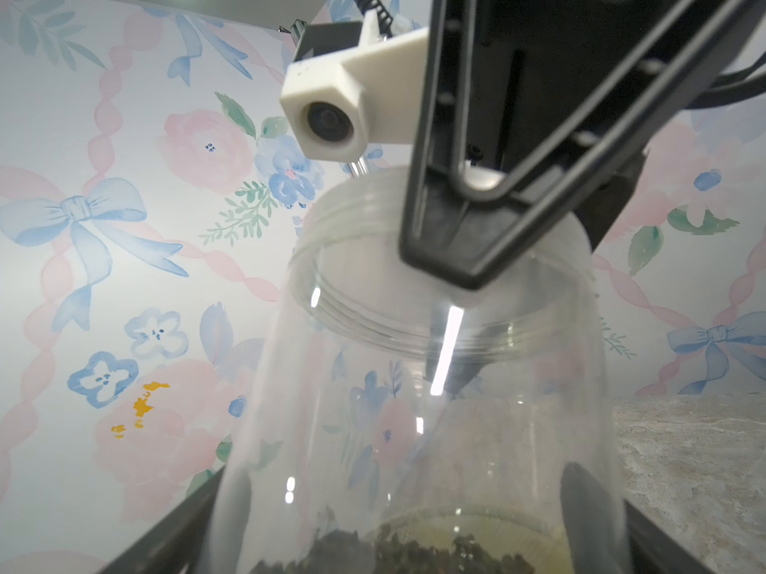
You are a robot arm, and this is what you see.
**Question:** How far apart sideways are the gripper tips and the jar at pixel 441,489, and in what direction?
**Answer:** 0.7 centimetres to the right, roughly.

